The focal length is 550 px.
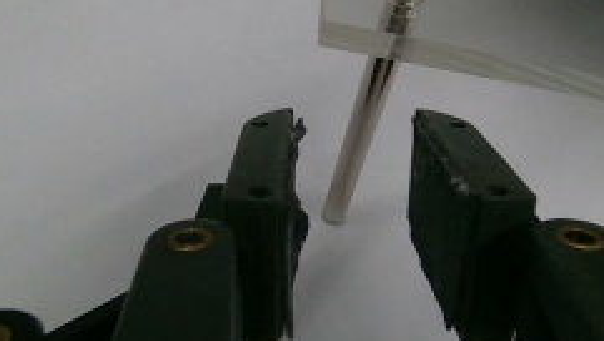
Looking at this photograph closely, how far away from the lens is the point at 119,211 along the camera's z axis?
135 mm

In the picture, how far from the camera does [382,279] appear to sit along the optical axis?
0.14 m

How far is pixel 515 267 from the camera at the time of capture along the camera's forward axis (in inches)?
3.08

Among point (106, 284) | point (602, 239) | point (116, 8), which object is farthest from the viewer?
point (116, 8)

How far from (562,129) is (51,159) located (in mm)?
151

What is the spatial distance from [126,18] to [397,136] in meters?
0.09

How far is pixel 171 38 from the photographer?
0.16 metres

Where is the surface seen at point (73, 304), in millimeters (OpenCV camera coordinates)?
(-51, 30, 123)

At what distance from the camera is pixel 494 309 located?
8.1cm

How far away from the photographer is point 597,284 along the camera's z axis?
0.06 m

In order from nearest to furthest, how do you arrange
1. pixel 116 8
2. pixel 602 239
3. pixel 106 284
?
1. pixel 602 239
2. pixel 106 284
3. pixel 116 8

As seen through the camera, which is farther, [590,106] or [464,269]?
[590,106]

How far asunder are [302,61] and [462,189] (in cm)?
9.9

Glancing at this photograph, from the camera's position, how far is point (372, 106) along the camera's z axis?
9.9 centimetres

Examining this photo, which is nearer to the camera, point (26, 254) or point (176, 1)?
point (26, 254)

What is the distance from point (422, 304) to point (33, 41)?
0.423 feet

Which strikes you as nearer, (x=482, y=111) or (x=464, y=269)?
(x=464, y=269)

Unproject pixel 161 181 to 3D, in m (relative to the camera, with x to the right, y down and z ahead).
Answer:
(-0.036, 0.003, 0.141)

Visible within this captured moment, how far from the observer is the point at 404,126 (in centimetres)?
16.2

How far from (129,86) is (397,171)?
7.9cm

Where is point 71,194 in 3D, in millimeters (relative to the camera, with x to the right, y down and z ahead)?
(-57, 6, 135)

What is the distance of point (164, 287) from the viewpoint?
2.52 inches

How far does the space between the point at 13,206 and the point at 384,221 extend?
92mm
